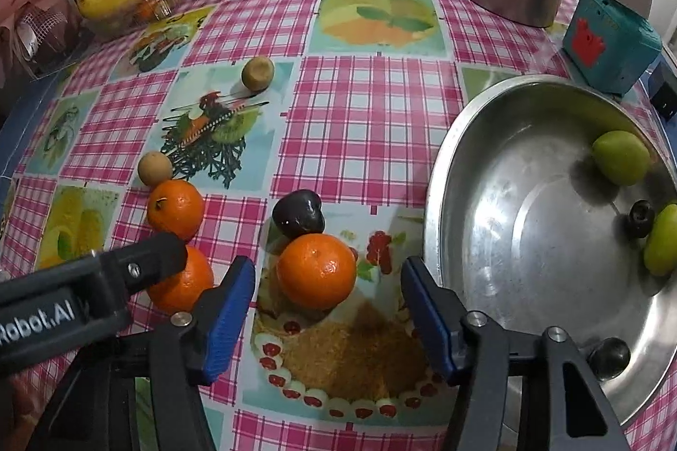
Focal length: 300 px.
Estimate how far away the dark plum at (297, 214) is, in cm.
15.0
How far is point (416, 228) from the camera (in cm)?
15.3
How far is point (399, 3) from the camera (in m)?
0.243
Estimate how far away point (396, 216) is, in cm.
15.8
